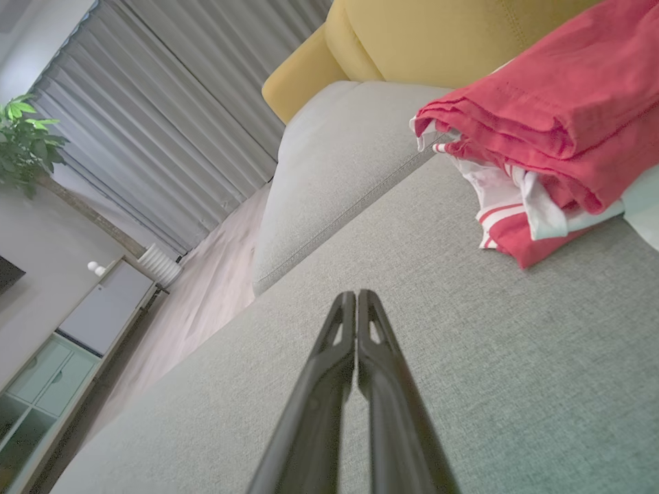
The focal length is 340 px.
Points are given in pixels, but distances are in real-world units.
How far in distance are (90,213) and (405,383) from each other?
3758 millimetres

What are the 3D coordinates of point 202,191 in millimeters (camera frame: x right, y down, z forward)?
(-1362, -586, 3783)

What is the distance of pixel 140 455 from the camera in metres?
0.345

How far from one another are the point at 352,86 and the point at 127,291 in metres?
2.289

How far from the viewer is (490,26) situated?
0.482 metres

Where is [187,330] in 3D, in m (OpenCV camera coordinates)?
(-0.806, 0.475, 1.936)

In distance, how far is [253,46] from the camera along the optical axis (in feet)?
10.703

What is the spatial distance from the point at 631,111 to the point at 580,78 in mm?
32

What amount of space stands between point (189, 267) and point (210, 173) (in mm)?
1041

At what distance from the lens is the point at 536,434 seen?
4.99 inches

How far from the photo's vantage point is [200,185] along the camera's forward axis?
3751 millimetres

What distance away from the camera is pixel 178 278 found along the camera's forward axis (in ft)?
10.620

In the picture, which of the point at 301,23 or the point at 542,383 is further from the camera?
the point at 301,23

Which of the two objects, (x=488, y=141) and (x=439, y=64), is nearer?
(x=488, y=141)

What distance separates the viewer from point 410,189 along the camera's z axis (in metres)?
0.375

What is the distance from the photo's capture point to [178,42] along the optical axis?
3220 mm

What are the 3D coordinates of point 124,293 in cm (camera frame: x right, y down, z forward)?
(-157.9, 36.7, 267.6)

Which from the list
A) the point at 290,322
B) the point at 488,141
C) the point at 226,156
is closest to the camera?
the point at 488,141

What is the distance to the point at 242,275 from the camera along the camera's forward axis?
76.89 inches

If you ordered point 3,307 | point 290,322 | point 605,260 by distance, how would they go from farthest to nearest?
point 3,307
point 290,322
point 605,260

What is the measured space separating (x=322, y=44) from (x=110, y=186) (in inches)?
104.84

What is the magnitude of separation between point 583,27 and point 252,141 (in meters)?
3.646

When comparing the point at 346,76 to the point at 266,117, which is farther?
the point at 266,117
